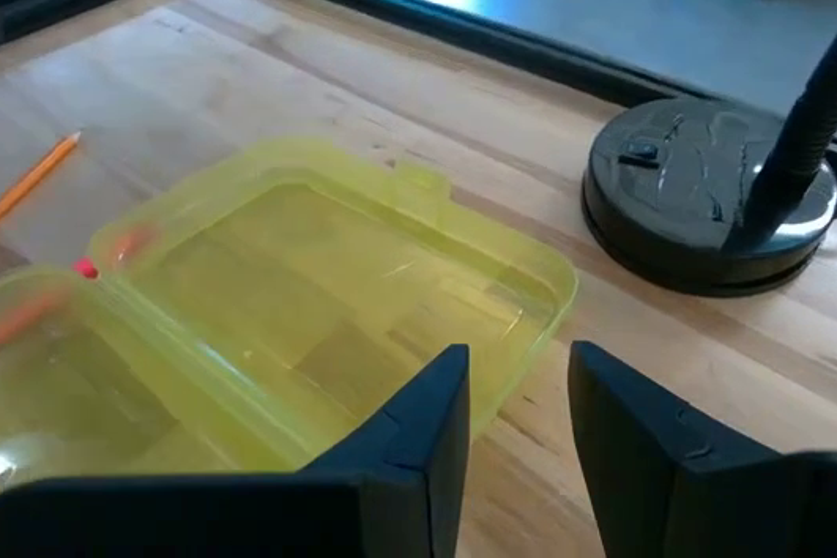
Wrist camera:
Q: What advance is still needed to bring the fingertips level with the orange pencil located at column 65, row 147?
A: About 266 millimeters
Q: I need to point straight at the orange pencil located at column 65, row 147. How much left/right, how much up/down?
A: Left: 293 millimeters and up: 16 millimeters
